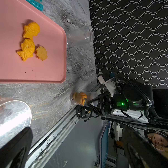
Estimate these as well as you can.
- does the tool need to go right to center on the silver lid located at [3, 123]
1) Yes 2) No
- 2
- What distance along the pointing axis separates the jaws from the silver lid located at [3, 123]?
1) 0.4 centimeters 2) 0.7 centimeters 3) 2.5 centimeters 4) 1.3 centimeters
- 3
